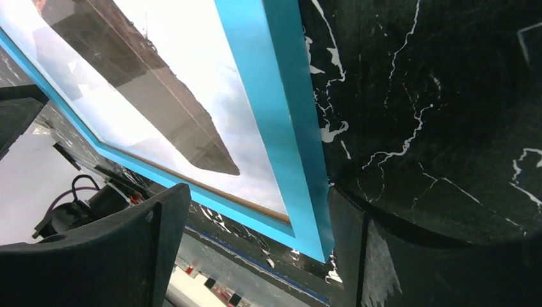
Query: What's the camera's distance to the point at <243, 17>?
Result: 9.0 centimeters.
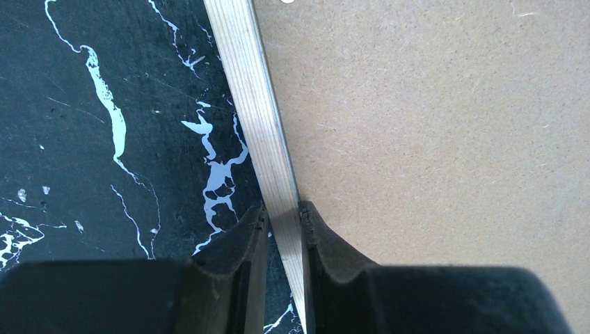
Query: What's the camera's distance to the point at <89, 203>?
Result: 14.9 centimeters.
